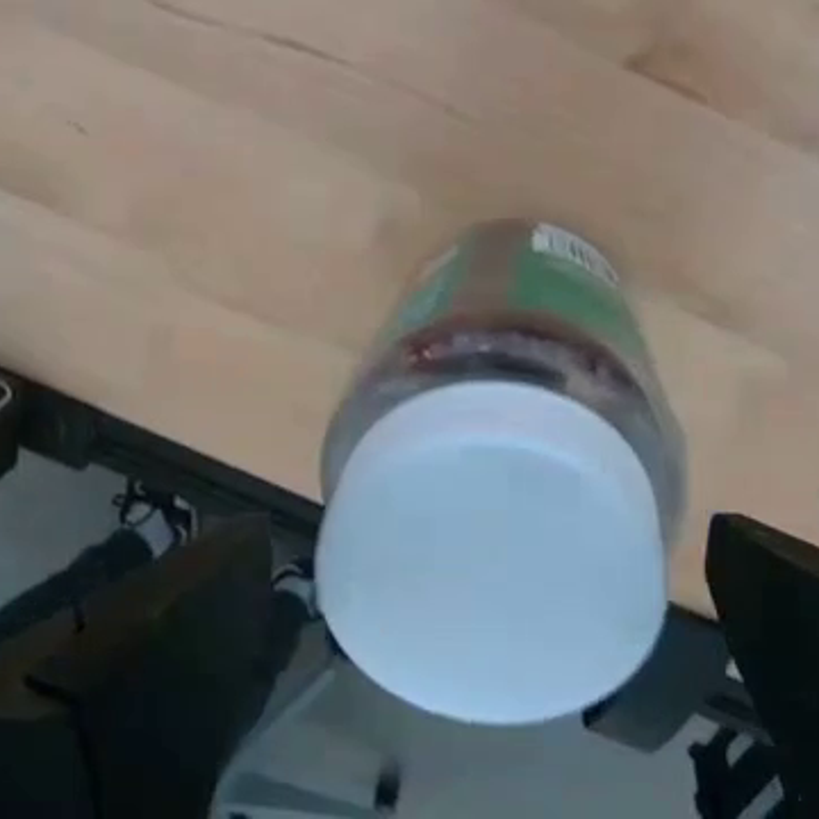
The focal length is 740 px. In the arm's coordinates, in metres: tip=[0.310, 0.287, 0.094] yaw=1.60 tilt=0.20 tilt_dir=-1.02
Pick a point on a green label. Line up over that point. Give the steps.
Green label: at (574, 292)
Going straight down, the gripper lands at: (498, 540)
Gap right in the picture ≈ 0.009 m
Gap up in the picture ≈ 0.026 m
Picture right, in the arm's axes = (cos(yaw), sin(yaw)) = (cos(1.60), sin(1.60)) = (-0.029, 1.000)
Picture up, in the arm's axes = (-sin(yaw), cos(yaw)) = (-1.000, -0.029)
Move = gap right × picture right + gap up × picture up = 0.009 × (-0.029, 1.000) + 0.026 × (-1.000, -0.029) = (-0.026, 0.008) m
Goal = tip + move = (0.310, 0.287) + (-0.026, 0.008) = (0.284, 0.295) m
Length of the move = √((-0.026)² + 0.008²) = 0.027 m
Already lined up (within 0.02 m)? 0.027 ≥ 0.02, so no
